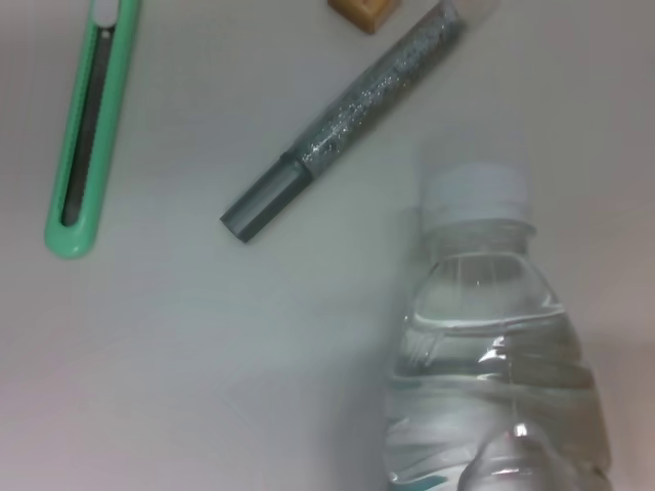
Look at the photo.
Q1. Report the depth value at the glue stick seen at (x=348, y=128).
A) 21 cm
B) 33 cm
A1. A

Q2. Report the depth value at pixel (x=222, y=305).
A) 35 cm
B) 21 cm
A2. B

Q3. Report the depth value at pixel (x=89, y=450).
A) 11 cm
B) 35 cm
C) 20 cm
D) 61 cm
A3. C

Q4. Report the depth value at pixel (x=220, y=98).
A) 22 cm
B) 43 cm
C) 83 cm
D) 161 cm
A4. A

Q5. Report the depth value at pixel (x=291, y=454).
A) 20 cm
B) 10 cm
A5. A

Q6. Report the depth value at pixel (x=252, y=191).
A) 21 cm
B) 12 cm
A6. A

